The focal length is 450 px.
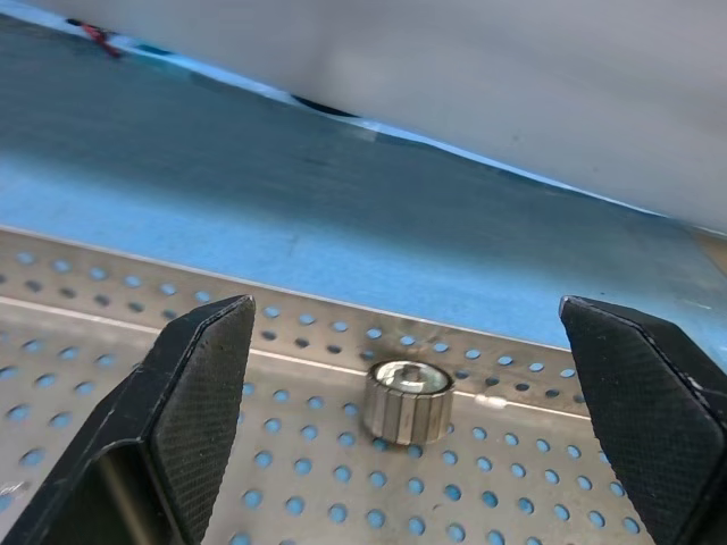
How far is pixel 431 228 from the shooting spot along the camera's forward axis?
32.5 cm

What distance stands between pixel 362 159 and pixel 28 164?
0.816ft

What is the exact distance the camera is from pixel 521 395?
0.21 meters

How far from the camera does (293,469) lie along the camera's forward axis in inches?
6.33

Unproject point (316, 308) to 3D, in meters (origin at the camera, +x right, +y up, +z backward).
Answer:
(-0.017, -0.014, -0.183)

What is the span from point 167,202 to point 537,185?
34.8 centimetres

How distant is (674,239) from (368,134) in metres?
0.31

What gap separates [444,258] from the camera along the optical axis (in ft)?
0.97

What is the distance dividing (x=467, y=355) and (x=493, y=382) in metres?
0.02

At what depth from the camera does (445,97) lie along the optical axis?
43.9 centimetres

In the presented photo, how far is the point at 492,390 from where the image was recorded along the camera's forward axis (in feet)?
0.67

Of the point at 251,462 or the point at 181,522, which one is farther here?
the point at 251,462

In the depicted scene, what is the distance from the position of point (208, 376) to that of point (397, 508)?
0.372 ft

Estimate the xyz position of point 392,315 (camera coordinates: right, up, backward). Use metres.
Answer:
(0.014, -0.017, -0.184)

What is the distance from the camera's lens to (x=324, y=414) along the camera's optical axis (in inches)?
7.17

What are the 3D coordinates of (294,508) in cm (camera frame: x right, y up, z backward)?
(-2.1, -7.9, -15.0)

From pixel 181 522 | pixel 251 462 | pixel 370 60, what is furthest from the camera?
pixel 370 60

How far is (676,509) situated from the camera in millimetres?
64

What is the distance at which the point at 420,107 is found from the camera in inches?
17.74

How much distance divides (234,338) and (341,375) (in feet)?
0.39

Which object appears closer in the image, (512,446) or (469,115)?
(512,446)

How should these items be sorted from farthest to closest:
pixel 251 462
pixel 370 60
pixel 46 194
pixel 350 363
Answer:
pixel 370 60
pixel 46 194
pixel 350 363
pixel 251 462

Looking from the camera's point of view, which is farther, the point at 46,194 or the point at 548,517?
the point at 46,194
